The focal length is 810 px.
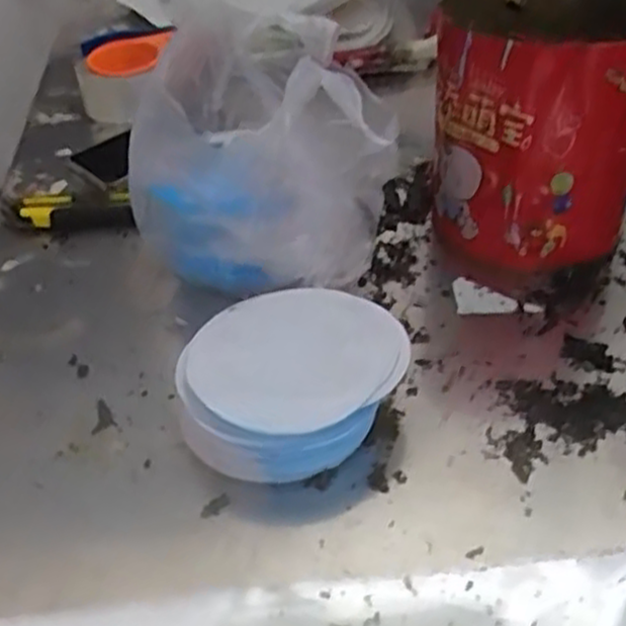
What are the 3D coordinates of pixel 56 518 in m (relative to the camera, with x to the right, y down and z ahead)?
(-0.149, 0.119, 0.470)

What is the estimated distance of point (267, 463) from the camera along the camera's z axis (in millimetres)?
480

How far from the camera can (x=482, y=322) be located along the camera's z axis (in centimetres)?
60.0

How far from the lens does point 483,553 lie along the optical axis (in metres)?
0.440

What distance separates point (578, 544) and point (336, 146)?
0.925 ft

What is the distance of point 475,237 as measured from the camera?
2.062 feet

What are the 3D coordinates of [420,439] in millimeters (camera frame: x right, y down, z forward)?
(68, 81, 511)

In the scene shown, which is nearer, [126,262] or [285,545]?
[285,545]

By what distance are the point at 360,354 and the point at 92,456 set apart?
178 mm

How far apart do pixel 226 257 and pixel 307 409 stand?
16.0cm

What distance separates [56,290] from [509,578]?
408 mm

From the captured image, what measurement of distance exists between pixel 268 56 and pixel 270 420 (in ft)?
0.834

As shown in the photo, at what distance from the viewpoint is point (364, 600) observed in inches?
16.31

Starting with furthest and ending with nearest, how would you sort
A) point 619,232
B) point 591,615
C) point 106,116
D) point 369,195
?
point 106,116, point 619,232, point 369,195, point 591,615

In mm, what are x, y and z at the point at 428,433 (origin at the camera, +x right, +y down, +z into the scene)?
(74, 77, 514)

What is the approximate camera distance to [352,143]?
51.4 centimetres

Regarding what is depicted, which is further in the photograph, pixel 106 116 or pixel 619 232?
pixel 106 116

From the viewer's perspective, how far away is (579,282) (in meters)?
0.614

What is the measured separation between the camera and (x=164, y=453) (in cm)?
50.2

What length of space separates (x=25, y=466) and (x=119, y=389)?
0.271 feet

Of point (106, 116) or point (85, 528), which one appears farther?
point (106, 116)

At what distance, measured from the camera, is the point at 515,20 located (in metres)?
0.660

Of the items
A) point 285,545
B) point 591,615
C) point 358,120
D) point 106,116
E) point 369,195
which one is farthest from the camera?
point 106,116
